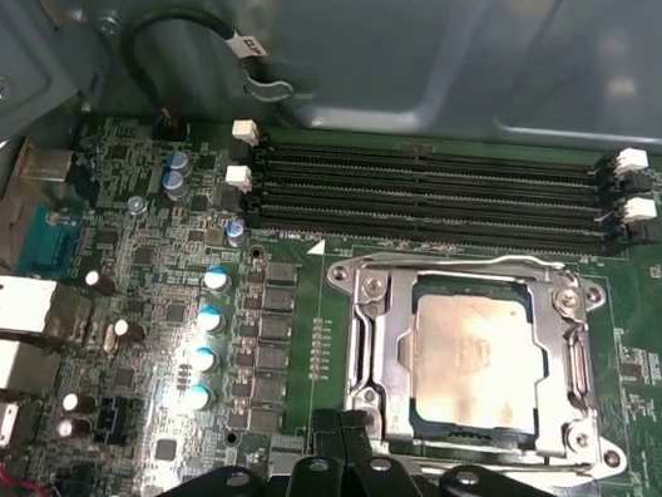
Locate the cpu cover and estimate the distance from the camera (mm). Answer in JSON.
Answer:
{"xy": [381, 349], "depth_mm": 173}

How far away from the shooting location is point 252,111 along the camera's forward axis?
20.2 centimetres

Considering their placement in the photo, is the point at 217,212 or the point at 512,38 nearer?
the point at 512,38

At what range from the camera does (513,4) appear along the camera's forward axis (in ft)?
0.478

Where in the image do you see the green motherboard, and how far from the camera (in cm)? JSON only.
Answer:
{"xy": [287, 311], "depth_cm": 17.8}

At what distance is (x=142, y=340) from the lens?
0.176m

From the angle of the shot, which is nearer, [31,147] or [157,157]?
[31,147]

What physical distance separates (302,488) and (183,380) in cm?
8.7

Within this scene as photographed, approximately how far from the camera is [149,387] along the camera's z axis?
0.559 feet

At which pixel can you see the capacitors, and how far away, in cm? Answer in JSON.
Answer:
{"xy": [212, 318], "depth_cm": 17.1}

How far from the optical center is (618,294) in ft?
0.618

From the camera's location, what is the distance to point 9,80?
0.133 m

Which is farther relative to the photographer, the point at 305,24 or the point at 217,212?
the point at 217,212

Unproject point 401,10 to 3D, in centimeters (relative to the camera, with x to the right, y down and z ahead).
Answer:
(2.2, -7.4, 15.4)

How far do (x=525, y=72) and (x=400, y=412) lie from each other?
0.123 m

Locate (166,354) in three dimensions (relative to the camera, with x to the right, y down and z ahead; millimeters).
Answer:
(-59, 38, 174)

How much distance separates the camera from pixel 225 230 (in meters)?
0.187

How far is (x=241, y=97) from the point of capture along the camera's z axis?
0.195 meters

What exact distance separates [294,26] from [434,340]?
11.6cm

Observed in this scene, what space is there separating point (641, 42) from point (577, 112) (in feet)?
0.121
